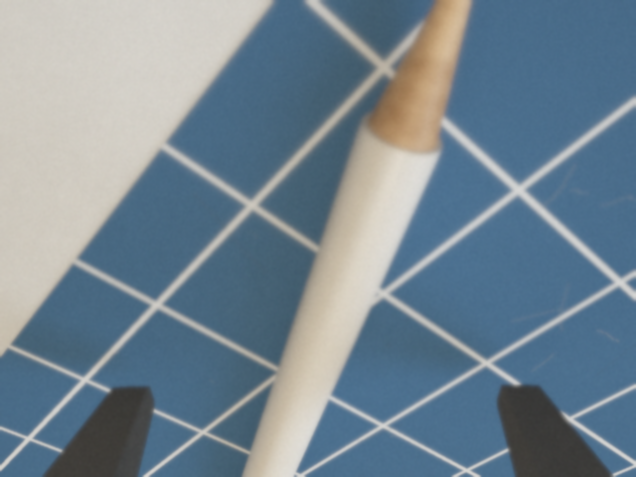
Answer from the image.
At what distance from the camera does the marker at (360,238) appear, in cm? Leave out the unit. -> 7.6
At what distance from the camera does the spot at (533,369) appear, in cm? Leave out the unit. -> 11.1
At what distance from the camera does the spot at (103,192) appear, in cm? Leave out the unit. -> 8.5
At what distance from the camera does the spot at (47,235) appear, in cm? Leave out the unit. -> 9.0
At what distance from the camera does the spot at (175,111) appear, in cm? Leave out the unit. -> 7.6
